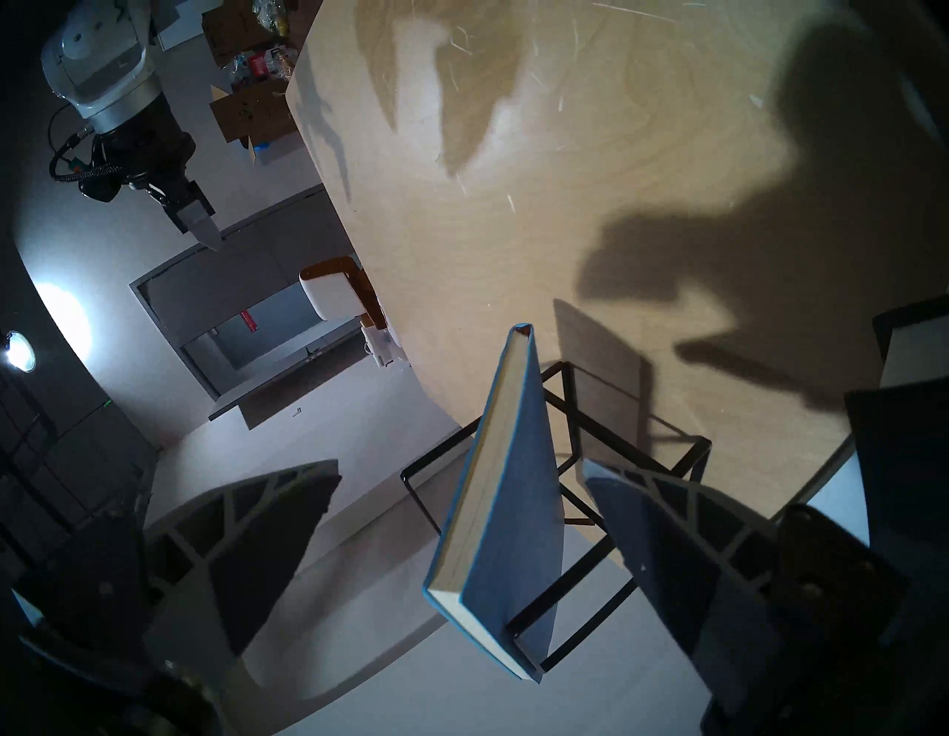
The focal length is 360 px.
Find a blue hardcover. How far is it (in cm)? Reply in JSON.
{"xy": [519, 561], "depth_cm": 15.9}
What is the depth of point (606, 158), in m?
0.15
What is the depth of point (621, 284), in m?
0.18
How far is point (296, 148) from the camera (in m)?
3.27
